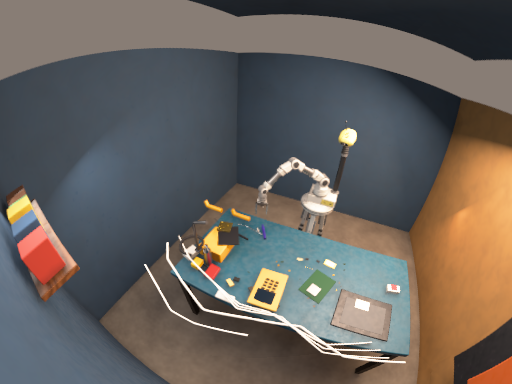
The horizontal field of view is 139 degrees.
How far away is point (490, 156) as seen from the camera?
1155mm

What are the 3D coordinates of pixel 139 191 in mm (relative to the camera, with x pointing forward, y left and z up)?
(1986, 1224, 5)

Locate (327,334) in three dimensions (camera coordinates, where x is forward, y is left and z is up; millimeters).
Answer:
(1157, -489, -975)

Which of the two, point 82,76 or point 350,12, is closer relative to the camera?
point 82,76

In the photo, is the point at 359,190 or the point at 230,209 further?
the point at 359,190

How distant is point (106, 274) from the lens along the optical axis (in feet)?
5.616

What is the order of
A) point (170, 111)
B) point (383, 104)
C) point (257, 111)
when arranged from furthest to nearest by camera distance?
point (257, 111) → point (383, 104) → point (170, 111)

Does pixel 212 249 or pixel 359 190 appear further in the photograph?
pixel 359 190

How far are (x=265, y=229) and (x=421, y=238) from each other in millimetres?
2538

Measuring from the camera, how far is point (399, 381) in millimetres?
1149

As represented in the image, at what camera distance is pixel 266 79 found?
291.8cm

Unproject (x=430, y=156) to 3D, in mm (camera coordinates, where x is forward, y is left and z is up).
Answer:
(2356, -2599, 529)

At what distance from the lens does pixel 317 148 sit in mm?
3148

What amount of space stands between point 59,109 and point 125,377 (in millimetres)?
1702

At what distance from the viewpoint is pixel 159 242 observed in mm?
2465

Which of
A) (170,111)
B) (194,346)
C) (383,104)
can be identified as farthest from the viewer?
(383,104)

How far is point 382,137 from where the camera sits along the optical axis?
260.6cm

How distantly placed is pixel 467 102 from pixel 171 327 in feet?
14.682

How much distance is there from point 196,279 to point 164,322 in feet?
2.947

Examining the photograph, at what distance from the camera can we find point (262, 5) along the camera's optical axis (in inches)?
77.17

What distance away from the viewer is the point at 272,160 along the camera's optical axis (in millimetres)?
3599

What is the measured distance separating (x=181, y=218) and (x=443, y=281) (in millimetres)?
3471

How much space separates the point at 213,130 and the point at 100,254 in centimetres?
221.2
